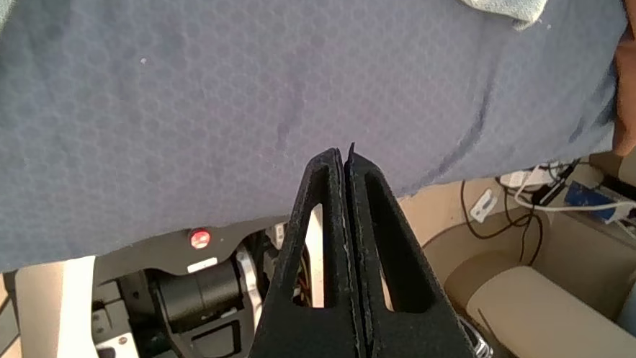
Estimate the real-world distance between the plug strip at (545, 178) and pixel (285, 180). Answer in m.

1.388 m

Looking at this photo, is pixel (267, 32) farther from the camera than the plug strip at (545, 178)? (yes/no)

no

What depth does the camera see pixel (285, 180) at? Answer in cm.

25.9 cm

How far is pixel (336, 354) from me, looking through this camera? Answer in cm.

7.4 cm

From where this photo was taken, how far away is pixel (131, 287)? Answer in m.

0.799 m

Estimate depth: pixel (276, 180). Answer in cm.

25.6 cm

